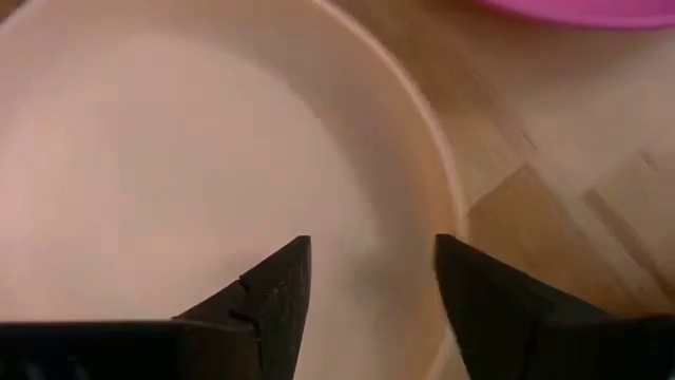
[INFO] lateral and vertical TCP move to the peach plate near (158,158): Left 0.08 m / up 0.02 m
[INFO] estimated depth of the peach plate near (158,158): 0.13 m
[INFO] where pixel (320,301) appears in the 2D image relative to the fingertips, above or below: Below
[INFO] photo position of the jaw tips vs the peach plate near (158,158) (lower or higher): Lower
